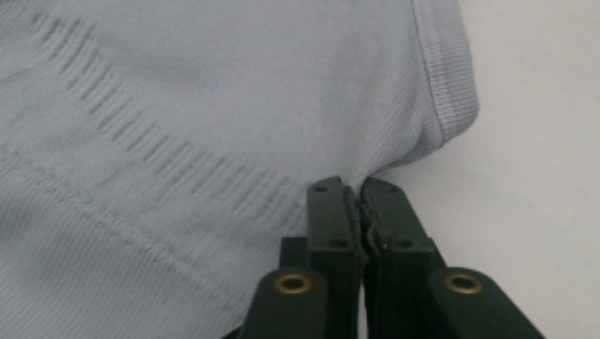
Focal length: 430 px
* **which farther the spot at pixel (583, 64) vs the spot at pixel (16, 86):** the spot at pixel (583, 64)
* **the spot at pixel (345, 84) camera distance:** 167 millimeters
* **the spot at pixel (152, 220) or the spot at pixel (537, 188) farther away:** the spot at pixel (537, 188)
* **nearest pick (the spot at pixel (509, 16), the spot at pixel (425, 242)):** the spot at pixel (425, 242)
